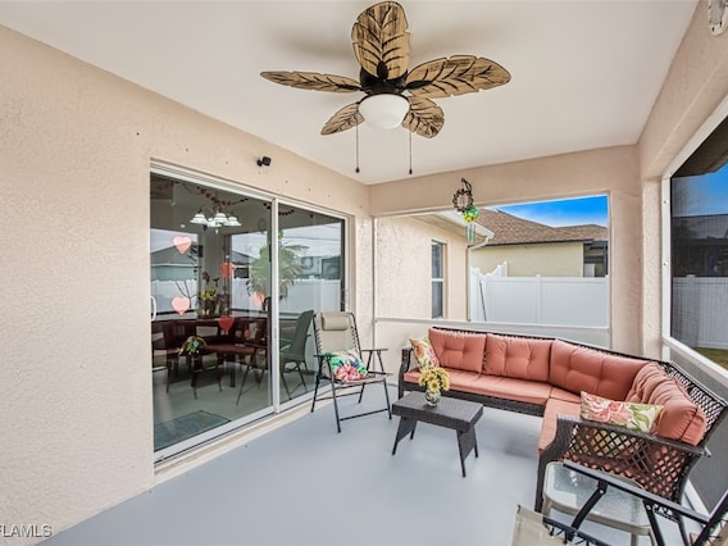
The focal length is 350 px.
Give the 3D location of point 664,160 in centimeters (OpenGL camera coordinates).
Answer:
(237, 88, -272)

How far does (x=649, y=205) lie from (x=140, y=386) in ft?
14.7

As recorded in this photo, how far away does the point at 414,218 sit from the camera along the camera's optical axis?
6049 millimetres

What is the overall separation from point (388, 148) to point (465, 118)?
0.92 m

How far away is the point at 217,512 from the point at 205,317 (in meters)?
1.53

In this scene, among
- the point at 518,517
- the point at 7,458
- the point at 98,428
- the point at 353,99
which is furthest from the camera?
the point at 353,99

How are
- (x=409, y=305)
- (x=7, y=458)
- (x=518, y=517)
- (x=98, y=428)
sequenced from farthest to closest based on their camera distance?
(x=409, y=305) → (x=98, y=428) → (x=7, y=458) → (x=518, y=517)

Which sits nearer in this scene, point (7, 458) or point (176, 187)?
point (7, 458)

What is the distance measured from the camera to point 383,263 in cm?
531

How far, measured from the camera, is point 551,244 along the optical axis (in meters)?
4.65

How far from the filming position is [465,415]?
2.62m

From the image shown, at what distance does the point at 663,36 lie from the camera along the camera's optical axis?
1.89 metres

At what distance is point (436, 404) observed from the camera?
110 inches

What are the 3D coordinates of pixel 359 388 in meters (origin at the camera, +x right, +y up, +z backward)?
(-0.05, -1.49, -4.53)

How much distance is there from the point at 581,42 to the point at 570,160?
1966mm

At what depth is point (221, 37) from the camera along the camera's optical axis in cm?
199

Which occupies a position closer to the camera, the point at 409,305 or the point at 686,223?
the point at 686,223

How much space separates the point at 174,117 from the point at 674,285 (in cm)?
432

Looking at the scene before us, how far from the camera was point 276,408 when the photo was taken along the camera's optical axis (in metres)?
3.67

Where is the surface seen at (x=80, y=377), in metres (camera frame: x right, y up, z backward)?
(-1.70, -0.63, -2.17)

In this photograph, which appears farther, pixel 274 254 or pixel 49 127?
pixel 274 254

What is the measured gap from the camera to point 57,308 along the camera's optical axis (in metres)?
2.08

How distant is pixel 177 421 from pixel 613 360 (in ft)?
12.0
